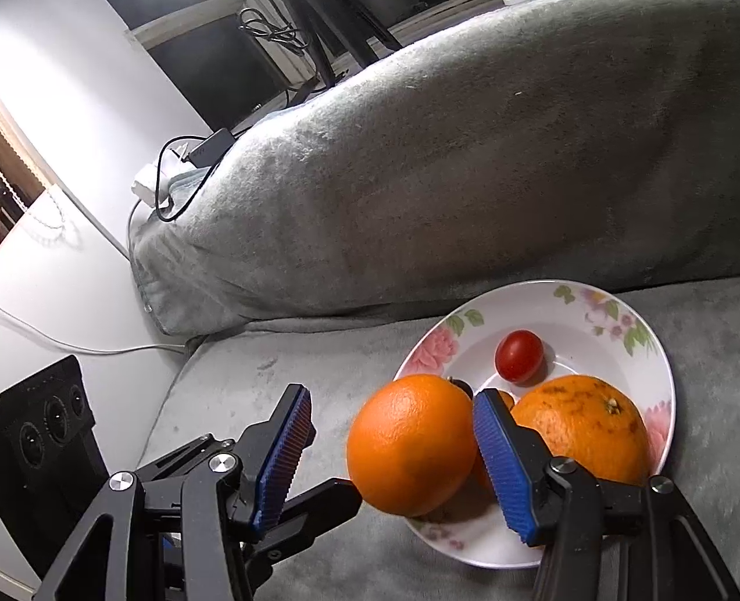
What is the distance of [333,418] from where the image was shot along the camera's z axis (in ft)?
0.967

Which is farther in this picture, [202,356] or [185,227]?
[202,356]

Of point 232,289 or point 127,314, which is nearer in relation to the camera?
point 232,289

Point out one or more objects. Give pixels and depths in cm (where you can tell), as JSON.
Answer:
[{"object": "orange", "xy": [413, 451], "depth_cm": 14.6}, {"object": "white counter", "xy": [38, 285]}, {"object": "plate", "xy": [561, 291], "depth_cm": 20.9}]

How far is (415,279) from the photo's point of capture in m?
0.269

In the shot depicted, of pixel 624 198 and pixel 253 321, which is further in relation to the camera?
pixel 253 321

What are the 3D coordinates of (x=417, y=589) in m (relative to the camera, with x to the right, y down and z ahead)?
(0.025, 0.171, 0.160)

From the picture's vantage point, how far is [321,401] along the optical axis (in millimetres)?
315

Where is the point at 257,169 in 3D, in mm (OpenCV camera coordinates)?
(-84, -97, 244)

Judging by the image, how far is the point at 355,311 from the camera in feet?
1.167

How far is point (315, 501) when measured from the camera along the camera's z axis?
0.111 metres

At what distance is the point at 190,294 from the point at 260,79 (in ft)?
2.339

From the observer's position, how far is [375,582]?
17.5 centimetres

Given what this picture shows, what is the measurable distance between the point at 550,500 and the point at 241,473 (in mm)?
71

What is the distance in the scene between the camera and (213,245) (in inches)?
12.79

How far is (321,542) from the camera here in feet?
0.713

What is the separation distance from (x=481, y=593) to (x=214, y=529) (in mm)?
169

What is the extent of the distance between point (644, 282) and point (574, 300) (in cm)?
5.9
